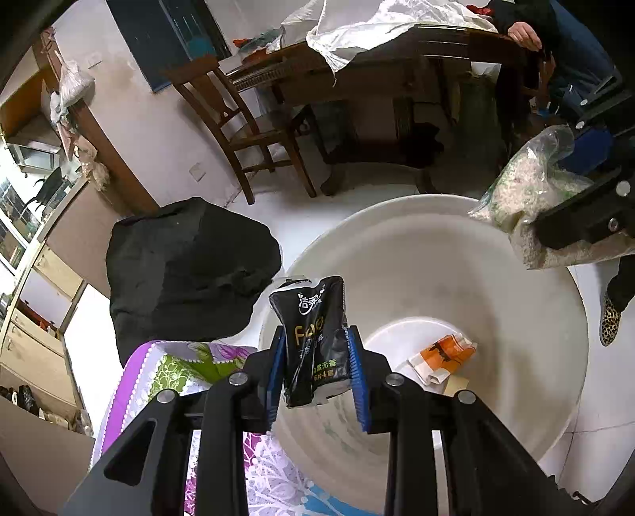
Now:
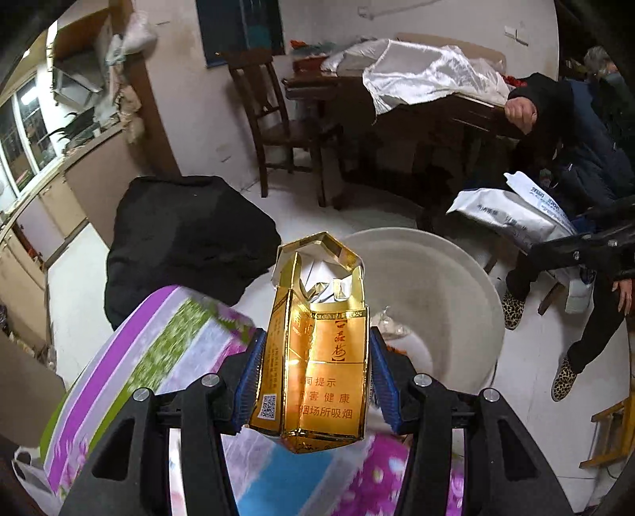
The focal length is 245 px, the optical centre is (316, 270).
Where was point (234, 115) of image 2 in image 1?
[197, 130]
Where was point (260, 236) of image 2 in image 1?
[255, 247]
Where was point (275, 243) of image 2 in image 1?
[273, 249]
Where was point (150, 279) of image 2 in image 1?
[153, 324]
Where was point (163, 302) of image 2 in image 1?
[143, 363]
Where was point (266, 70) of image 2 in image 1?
[215, 77]
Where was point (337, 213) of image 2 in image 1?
[331, 199]
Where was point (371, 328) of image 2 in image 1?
moved
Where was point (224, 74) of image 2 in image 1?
[172, 93]
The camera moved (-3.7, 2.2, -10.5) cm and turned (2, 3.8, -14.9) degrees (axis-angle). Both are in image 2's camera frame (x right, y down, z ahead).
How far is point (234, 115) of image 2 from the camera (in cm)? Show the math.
In image 1: (197, 130)
Lens distortion: too large to triangulate
Depth ≈ 122.1 cm
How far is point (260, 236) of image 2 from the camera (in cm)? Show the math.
In image 1: (255, 247)
Lens distortion: small
Without the rotation = (255, 247) rotated by (-2, -3.8, 14.9) degrees = (245, 238)
Disparity in x = 245 - 260 = -15 px
Pixels from centre = 245 - 316 = -71 px
Depth = (focal length · move right - pixels from centre · move ahead) / disparity = (245 · (-3.7) - (-71) · (-10.5)) / (-15) = (-906.5 - 745.5) / (-15) = -1652 / (-15) = 110.1 cm
